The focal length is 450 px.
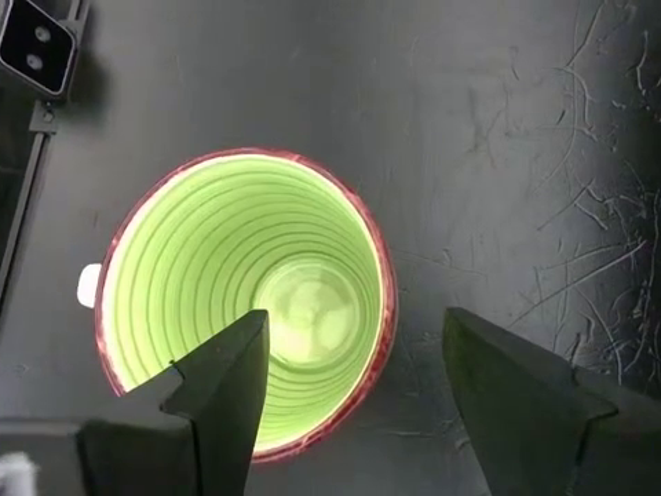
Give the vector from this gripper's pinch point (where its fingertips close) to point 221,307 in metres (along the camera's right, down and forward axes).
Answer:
(-0.047, 0.004, 0.059)

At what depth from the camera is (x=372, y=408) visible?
0.730 ft

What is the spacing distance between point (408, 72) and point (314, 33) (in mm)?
66

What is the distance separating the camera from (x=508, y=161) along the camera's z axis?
9.23 inches

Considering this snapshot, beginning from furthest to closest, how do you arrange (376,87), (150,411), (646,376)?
(376,87) > (646,376) > (150,411)

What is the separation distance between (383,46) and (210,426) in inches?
9.90

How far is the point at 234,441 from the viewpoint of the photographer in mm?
75

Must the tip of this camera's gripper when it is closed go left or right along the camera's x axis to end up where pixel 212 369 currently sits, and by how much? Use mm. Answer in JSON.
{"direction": "left", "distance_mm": 25}

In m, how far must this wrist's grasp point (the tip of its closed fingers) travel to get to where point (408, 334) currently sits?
0.124

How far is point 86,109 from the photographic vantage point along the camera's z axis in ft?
0.981

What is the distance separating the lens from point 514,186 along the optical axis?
0.759 ft

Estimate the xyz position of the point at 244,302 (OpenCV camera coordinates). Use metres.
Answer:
(-0.036, 0.023, 0.185)

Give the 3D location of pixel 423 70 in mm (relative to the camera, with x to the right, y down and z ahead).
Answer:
(52, -100, 255)

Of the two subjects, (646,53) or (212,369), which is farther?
(646,53)

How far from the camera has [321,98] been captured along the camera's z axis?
26.5 cm

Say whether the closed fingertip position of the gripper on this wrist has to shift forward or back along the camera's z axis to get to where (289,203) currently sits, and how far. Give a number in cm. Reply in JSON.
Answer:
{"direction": "forward", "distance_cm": 3.9}

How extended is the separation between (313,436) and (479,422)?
43 millimetres

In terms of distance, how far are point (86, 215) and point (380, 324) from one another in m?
0.242

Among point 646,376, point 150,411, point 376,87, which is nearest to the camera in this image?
point 150,411

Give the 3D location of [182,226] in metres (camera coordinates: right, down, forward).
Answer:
(-0.047, -0.007, 0.140)

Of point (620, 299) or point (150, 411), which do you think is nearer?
point (150, 411)

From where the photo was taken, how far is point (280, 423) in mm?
129

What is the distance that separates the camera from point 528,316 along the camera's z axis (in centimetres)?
21.7

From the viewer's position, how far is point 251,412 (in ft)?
0.285

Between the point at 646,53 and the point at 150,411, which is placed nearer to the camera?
the point at 150,411

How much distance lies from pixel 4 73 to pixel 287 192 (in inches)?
9.34
